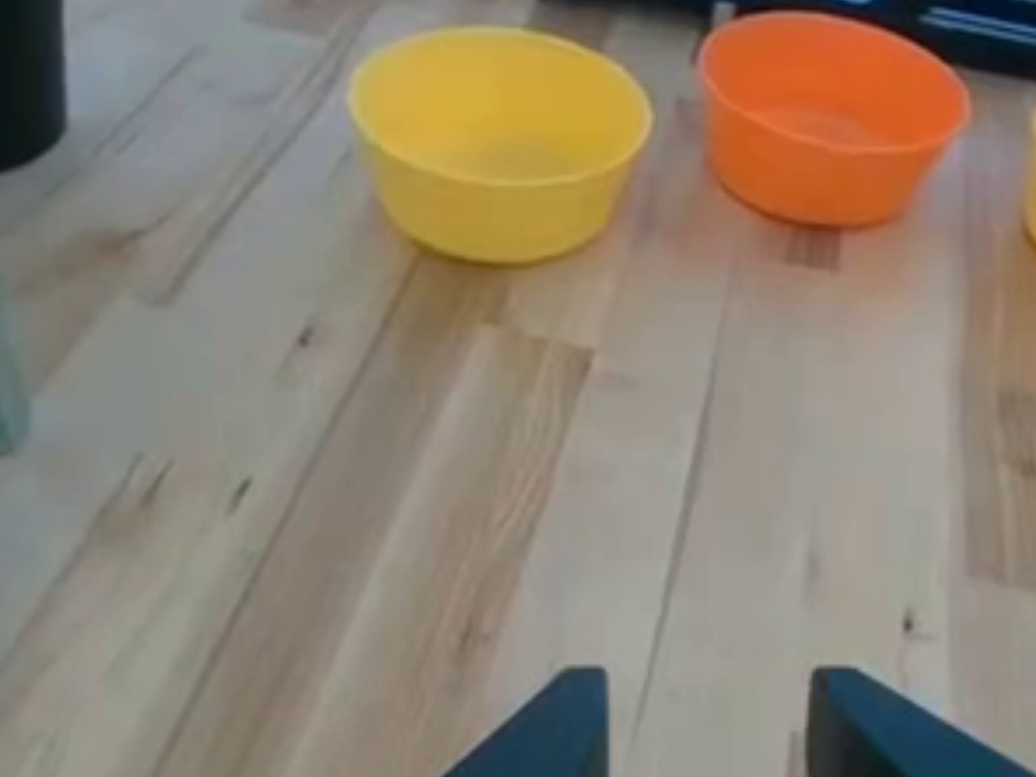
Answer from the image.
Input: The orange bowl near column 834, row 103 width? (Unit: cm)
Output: It measures about 11.3 centimetres.
